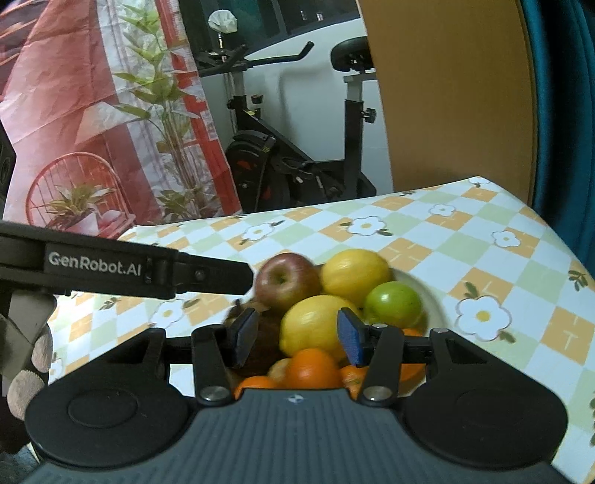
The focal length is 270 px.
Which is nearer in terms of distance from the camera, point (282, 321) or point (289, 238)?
point (282, 321)

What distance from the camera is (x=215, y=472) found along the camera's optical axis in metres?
0.032

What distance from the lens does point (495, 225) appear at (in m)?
0.312

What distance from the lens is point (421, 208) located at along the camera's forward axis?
0.402 m

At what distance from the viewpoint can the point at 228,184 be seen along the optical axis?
128.2 cm

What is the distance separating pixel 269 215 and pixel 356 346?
43.9 cm

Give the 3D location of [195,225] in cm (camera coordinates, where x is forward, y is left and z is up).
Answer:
(57.5, 21.7, 4.2)

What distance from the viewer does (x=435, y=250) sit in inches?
12.18

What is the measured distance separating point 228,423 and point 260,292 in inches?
7.97

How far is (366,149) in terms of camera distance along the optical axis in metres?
1.192

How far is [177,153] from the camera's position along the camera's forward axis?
1.067 meters

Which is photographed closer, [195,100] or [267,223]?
[267,223]

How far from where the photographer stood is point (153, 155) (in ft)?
3.241

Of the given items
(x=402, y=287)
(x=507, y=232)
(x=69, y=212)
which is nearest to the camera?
(x=402, y=287)

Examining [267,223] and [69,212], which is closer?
[267,223]

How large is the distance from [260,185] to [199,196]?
0.303 m

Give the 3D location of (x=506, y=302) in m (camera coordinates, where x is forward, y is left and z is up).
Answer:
(0.210, -0.207, -0.056)

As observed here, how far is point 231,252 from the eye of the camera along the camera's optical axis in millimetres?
431

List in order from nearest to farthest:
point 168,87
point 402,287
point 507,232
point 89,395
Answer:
1. point 89,395
2. point 402,287
3. point 507,232
4. point 168,87

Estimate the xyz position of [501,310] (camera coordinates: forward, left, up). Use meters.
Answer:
(0.205, -0.196, -0.062)

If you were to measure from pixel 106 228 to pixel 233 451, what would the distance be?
111.8 cm

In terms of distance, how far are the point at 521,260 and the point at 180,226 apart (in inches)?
25.04

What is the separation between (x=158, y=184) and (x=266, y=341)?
1.042 metres
